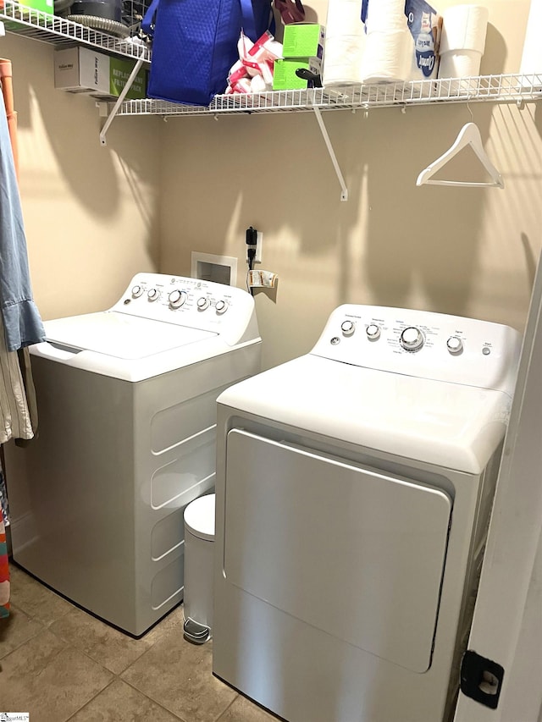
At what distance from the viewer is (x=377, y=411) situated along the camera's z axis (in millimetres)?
1346

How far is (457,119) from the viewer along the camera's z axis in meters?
1.75

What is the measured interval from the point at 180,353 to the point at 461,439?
0.89 m

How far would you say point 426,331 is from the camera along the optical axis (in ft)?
5.66

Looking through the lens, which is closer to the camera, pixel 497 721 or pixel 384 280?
pixel 497 721

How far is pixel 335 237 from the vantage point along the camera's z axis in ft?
6.74

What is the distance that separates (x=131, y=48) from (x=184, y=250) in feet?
2.58

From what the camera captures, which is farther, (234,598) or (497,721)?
(234,598)

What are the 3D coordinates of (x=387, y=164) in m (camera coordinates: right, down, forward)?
(0.39, -0.66, 1.90)

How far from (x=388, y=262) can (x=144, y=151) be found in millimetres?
1150

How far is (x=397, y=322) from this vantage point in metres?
1.77

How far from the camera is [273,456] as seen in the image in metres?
1.39

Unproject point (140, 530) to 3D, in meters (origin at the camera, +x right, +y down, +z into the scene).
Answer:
(-0.40, 0.52, 1.73)

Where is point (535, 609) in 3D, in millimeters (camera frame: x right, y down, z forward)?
(238, 223, 511)

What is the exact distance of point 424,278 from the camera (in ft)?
6.24

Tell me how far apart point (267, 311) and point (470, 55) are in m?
1.11

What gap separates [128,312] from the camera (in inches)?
88.1

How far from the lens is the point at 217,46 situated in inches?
71.3

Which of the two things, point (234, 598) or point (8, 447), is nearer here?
point (234, 598)

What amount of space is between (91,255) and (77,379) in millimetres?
730

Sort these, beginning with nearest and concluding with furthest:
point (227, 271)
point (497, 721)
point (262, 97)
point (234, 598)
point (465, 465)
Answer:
1. point (497, 721)
2. point (465, 465)
3. point (234, 598)
4. point (262, 97)
5. point (227, 271)

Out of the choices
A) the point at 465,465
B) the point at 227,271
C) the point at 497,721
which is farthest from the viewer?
the point at 227,271

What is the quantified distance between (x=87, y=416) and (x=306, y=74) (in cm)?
119
